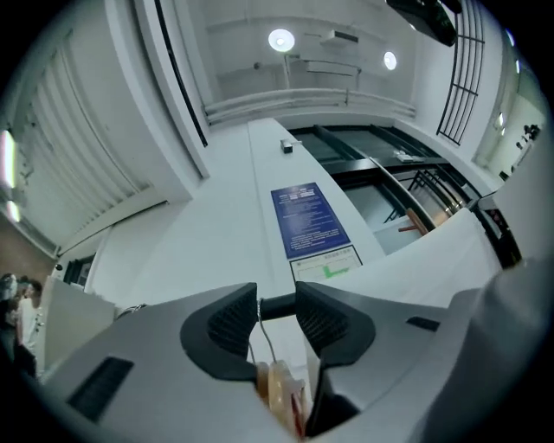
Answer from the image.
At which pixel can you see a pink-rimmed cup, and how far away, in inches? I can't spot any pink-rimmed cup.
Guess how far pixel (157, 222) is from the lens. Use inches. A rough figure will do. 33 inches.
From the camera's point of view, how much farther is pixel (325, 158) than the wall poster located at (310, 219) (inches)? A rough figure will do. 53 inches.
